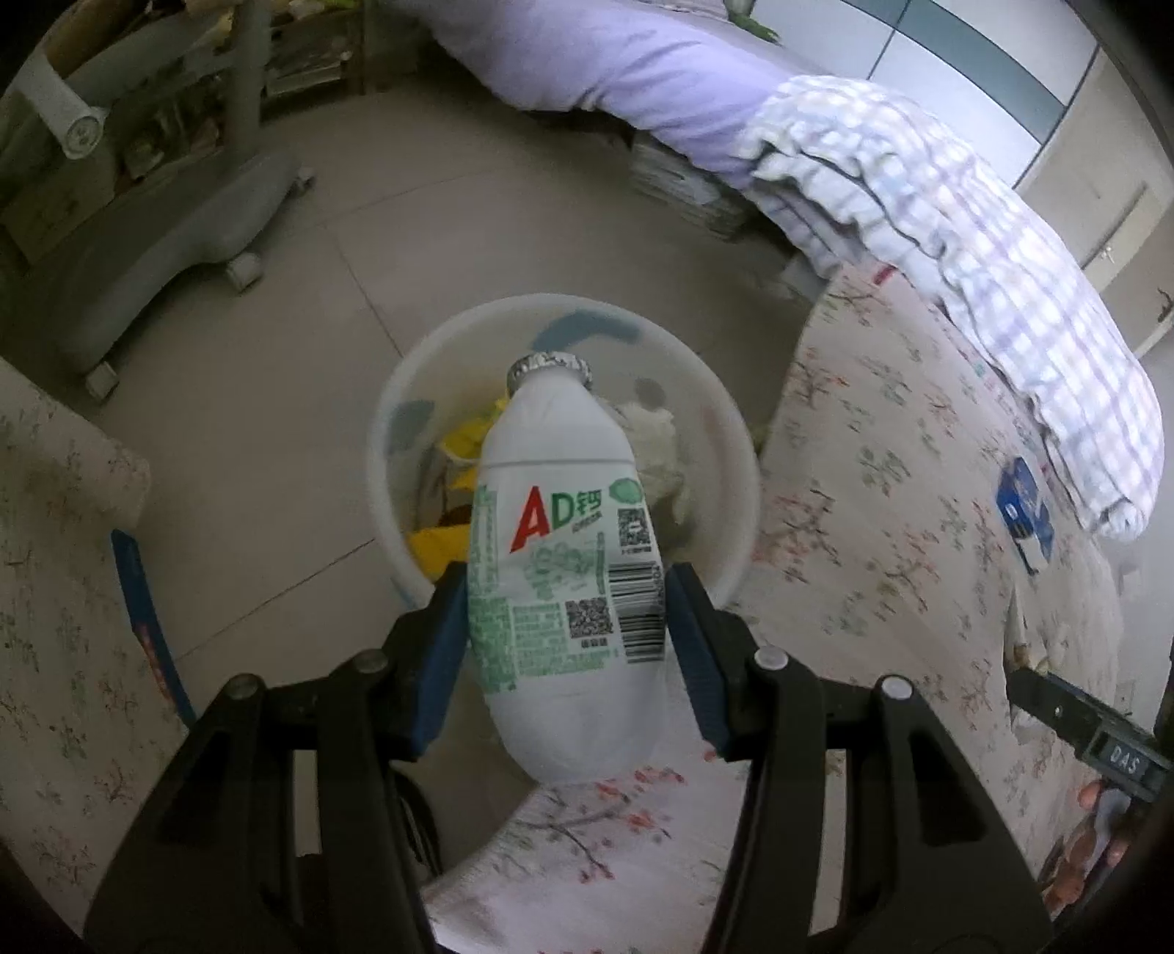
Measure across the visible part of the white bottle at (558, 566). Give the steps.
Actual span ≈ 5.1 cm
Edge pixels: (467, 568), (663, 565)
Span in the image = √((663 − 467)² + (568 − 565)²) = 196 px
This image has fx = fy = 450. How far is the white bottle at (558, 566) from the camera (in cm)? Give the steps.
Distance from the camera = focal length × actual span ÷ span in the image = 450 × 5.1 ÷ 196 = 11.7 cm
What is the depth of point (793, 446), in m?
0.233
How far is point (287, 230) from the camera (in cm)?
62.9
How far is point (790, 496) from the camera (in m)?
0.211
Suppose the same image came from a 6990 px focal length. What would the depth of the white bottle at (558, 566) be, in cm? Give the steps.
Distance from the camera = focal length × actual span ÷ span in the image = 6990 × 5.1 ÷ 196 = 181.9 cm
